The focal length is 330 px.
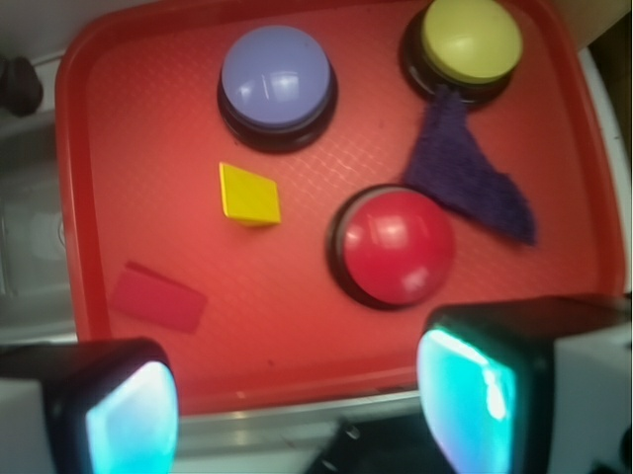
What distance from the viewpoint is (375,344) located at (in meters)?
0.231

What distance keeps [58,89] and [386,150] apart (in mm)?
253

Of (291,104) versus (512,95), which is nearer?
(291,104)

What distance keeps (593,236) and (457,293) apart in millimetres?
124

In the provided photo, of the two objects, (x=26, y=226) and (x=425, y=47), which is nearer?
(x=425, y=47)

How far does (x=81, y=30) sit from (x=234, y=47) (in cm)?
13.9

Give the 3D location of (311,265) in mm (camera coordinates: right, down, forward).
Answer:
(7, 17, 234)

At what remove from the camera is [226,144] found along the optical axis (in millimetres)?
241

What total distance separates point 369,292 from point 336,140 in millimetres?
113

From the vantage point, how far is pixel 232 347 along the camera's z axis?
0.231 metres

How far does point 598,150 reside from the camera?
9.11 inches

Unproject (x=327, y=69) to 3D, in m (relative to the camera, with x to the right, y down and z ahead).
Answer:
(0.018, -0.112, 0.208)

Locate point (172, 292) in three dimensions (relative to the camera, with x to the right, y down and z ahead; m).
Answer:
(-0.090, 0.036, 0.227)

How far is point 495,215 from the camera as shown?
0.722 ft

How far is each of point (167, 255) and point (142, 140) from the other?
8.9 cm

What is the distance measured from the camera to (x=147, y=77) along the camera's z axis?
0.245m

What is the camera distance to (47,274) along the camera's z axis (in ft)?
0.809

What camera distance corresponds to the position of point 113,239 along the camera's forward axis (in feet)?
0.775

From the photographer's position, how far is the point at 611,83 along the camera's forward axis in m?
0.249

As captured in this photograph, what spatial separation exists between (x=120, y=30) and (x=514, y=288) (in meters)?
0.361

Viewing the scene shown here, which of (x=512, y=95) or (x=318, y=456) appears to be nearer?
(x=318, y=456)
